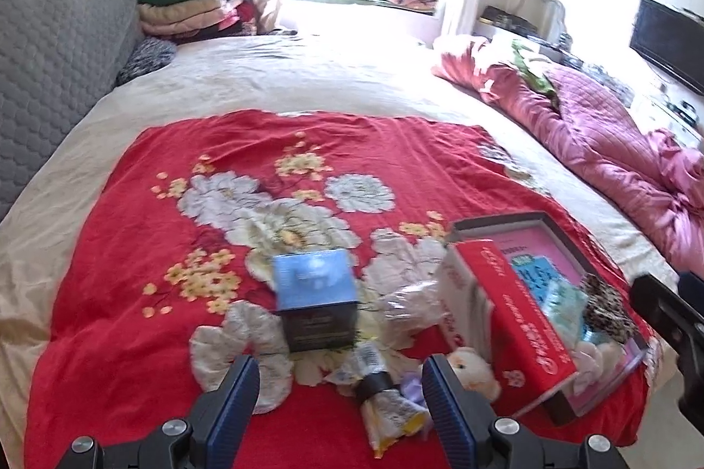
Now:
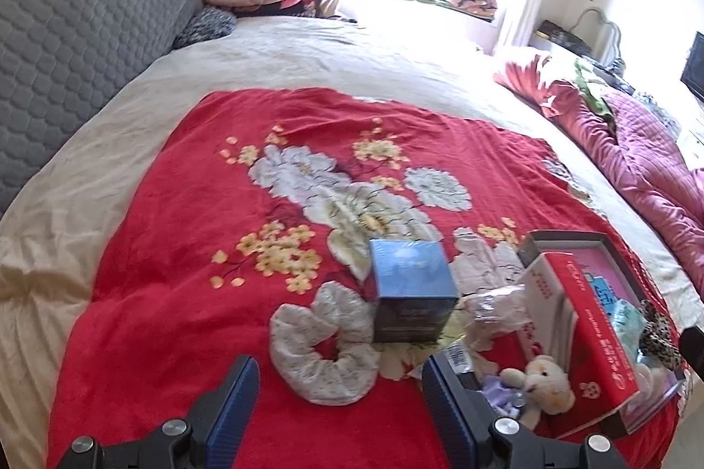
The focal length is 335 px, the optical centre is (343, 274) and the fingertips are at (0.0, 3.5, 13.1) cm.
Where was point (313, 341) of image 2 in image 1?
[229, 357]
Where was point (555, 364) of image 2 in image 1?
[475, 355]
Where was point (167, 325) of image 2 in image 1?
[109, 355]
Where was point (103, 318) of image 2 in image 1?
[59, 354]
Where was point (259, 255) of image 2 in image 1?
[183, 283]
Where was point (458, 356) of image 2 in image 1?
[369, 357]
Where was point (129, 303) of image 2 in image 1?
[79, 339]
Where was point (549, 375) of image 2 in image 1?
[467, 367]
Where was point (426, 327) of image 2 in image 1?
[341, 332]
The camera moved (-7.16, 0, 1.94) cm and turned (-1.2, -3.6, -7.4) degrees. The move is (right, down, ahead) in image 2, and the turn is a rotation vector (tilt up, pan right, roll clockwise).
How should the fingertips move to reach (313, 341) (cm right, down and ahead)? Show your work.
Same point in image 1: (229, 357)
Lens distortion: too large to triangulate
Estimated depth ≈ 28.6 cm
Right of the camera = (x − centre x) × depth ÷ focal length = (313 − 343) × 28.6 ÷ 335 = -2.6 cm
Down from the camera = (y − centre y) × depth ÷ focal length = (341 − 274) × 28.6 ÷ 335 = 5.7 cm
Offset = (right, down, depth) − fingertips = (-2.6, 5.7, 28.6) − (0.0, 3.5, 13.1) = (-2.6, 2.2, 15.5) cm
If I closed now, would that point be between the fingertips? no
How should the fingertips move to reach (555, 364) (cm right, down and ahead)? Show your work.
Same point in image 1: (475, 355)
Lens distortion: too large to triangulate
Estimated depth ≈ 26.4 cm
Right of the camera ≈ 20.2 cm
Down from the camera ≈ 8.5 cm
Offset = (right, down, depth) − fingertips = (20.2, 8.5, 26.4) − (0.0, 3.5, 13.1) = (20.2, 5.0, 13.3) cm
If I closed now, would that point be between the fingertips? no
